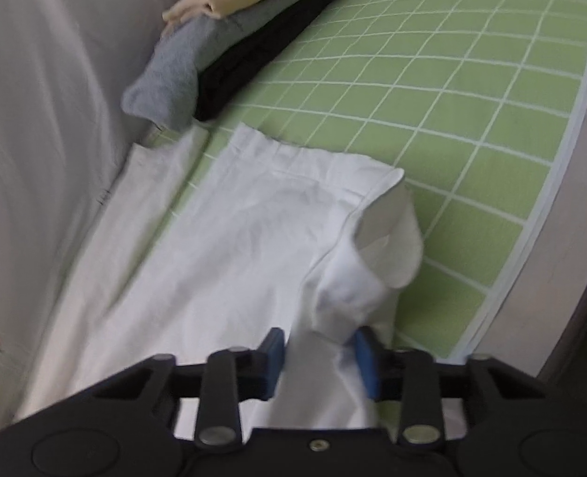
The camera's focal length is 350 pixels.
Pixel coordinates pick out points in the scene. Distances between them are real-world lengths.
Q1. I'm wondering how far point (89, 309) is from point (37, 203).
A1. The actual distance between point (37, 203) and point (89, 309) is close to 33.4 cm.

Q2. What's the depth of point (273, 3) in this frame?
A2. In this image, the depth of point (273, 3) is roughly 36.5 cm.

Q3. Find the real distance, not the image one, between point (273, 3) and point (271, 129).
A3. The distance from point (273, 3) to point (271, 129) is 19.4 cm.

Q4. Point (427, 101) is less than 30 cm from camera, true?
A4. Yes

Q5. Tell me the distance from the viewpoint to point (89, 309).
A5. The distance from the camera to point (89, 309) is 36.0 cm.

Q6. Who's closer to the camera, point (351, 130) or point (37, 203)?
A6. For point (351, 130) versus point (37, 203), closer to the camera is point (351, 130).

